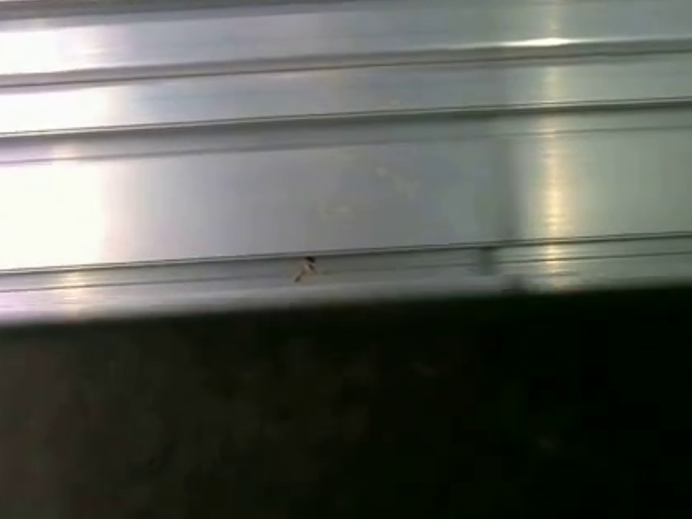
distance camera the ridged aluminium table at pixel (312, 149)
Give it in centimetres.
It's about 19.8cm away.
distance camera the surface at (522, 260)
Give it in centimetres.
It's about 19.9cm away.
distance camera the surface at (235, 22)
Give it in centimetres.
It's about 19.6cm away.
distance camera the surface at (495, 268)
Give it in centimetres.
It's about 19.8cm away.
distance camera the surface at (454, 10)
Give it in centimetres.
It's about 19.7cm away.
